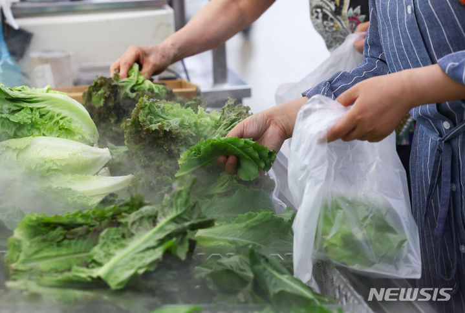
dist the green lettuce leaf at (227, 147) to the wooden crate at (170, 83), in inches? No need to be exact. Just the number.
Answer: 28
